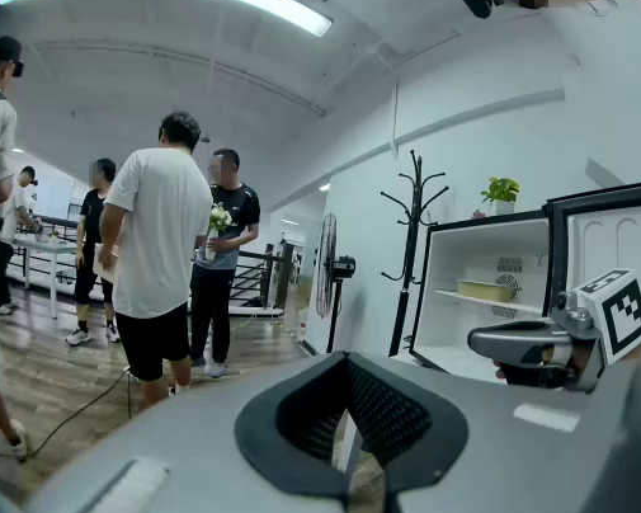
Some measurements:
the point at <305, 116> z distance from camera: 287.4 centimetres
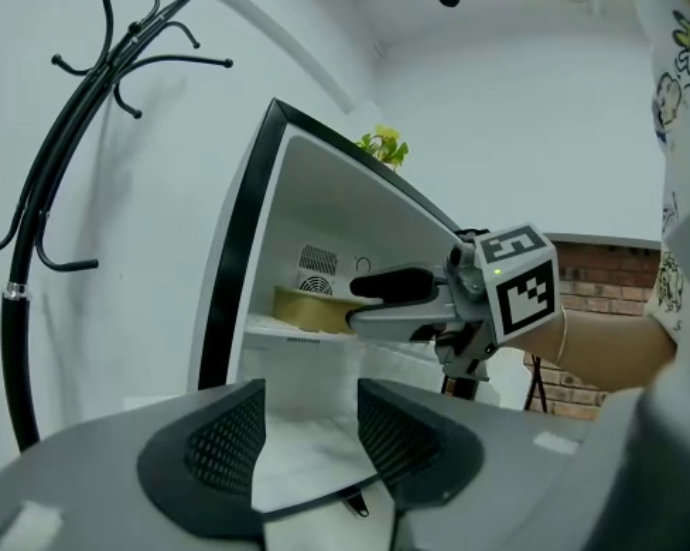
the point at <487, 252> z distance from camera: 18.0 centimetres
